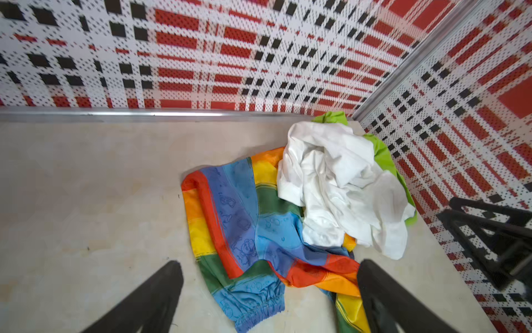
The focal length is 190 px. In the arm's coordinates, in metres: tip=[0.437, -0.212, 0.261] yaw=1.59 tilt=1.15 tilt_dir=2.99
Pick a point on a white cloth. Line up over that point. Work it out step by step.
White cloth: pixel (331, 178)
Going straight down, the gripper lands at: (206, 304)
Gap right in the picture ≈ 0.173 m
Gap up in the picture ≈ 0.171 m
Picture right, in the arm's axes = (cos(yaw), sin(yaw)) = (cos(1.59), sin(1.59)) = (-0.019, 1.000)
Picture up, in the arm's axes = (-sin(yaw), cos(yaw)) = (-1.000, -0.019)
Move = gap right * picture right + gap up * picture up = 0.173 * (-0.019, 1.000) + 0.171 * (-1.000, -0.019) = (-0.174, 0.170) m
New position = tip + move = (0.437, -0.212) + (-0.174, 0.170) = (0.263, -0.042) m
Length of the move = sqrt((-0.174)^2 + 0.170^2) = 0.243 m
Lined up before the move (within 0.02 m)? 0.243 >= 0.02, so no
